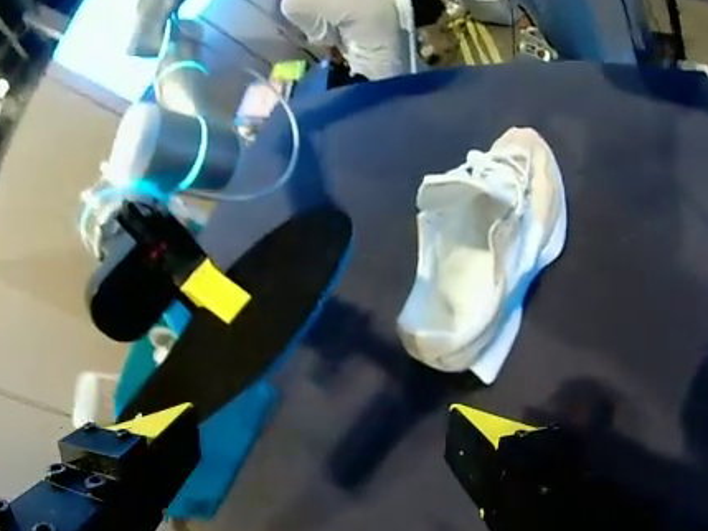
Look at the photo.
The camera's distance to the surface at (510, 467) comes out to 6 centimetres.
The distance between the lens and the surface at (225, 79) is 192 centimetres.
The camera depth at the surface at (380, 238) is 51 centimetres.
